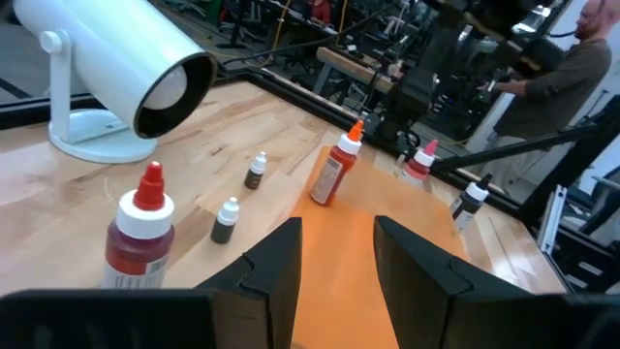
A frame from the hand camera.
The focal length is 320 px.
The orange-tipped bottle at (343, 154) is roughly three centimetres across.
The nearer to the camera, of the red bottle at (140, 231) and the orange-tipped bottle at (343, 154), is the red bottle.
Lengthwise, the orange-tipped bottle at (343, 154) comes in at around twelve centimetres.
